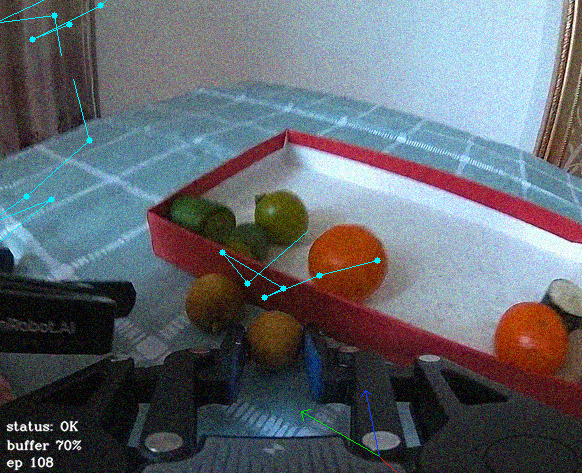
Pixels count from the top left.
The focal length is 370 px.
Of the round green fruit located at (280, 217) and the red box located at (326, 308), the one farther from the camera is the round green fruit.
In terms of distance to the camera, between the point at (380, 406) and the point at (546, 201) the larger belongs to the point at (546, 201).
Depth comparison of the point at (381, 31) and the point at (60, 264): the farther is the point at (381, 31).
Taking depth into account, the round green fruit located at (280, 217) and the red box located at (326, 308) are 7.8 cm apart.
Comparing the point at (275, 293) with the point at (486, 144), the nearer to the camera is the point at (275, 293).
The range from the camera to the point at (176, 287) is 21.1 cm.
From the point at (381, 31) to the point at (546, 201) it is 57.1 cm.
